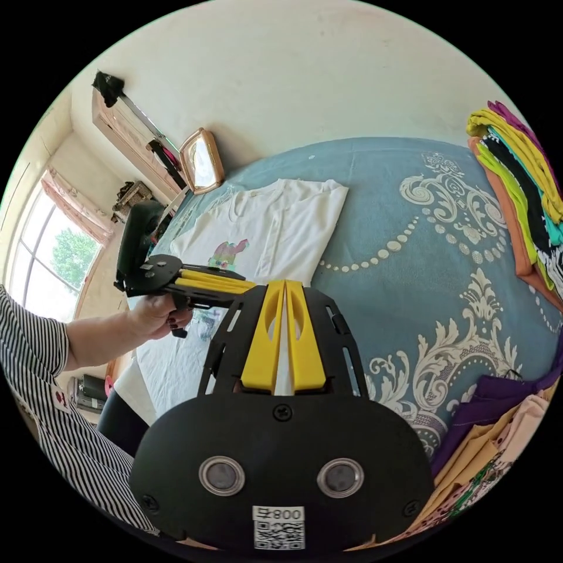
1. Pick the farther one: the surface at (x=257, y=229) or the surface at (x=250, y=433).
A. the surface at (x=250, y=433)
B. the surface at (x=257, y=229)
B
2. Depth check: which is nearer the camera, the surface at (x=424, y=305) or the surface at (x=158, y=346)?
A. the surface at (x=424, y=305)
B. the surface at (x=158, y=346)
A
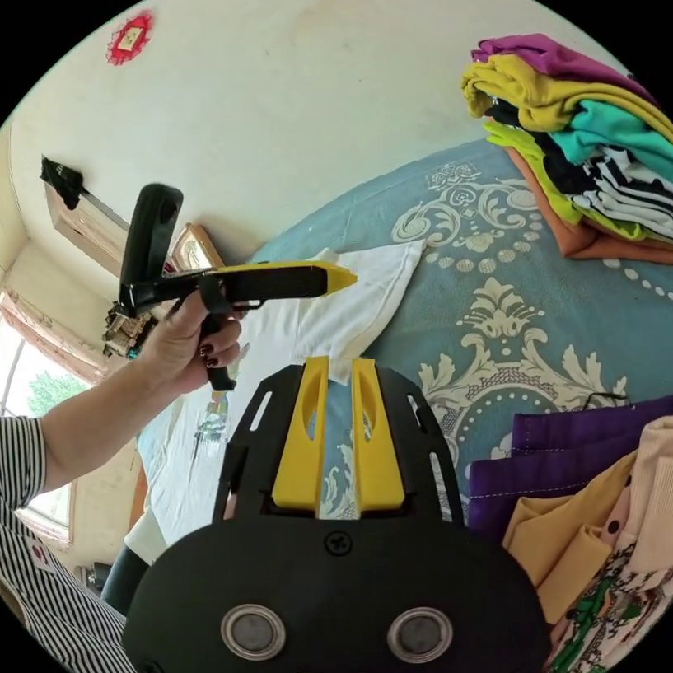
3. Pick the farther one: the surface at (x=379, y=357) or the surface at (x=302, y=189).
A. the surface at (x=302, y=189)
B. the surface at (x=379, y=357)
A
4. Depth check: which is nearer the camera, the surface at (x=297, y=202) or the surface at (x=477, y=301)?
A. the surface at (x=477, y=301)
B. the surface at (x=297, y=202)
A
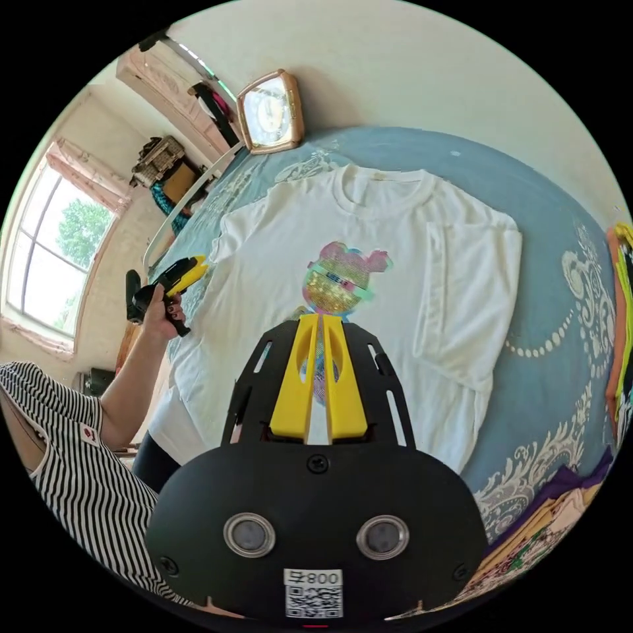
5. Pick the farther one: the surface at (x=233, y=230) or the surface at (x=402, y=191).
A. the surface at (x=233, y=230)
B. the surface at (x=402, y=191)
A
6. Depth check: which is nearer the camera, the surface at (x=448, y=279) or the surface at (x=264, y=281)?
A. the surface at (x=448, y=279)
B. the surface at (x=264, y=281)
A
